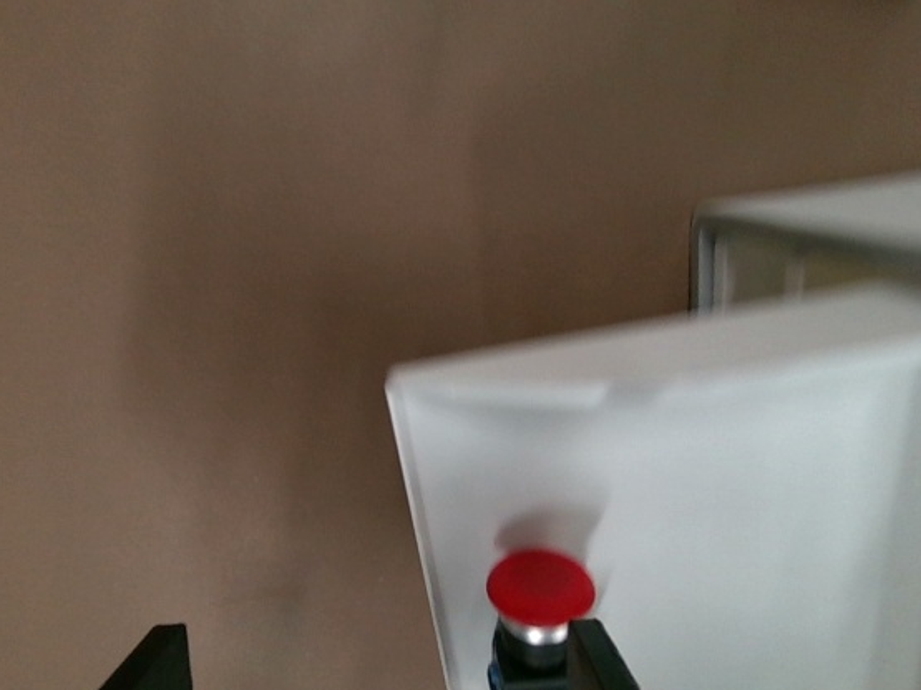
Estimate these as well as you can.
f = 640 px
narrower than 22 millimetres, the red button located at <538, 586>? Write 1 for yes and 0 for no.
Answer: 0
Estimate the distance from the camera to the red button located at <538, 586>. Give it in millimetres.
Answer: 236
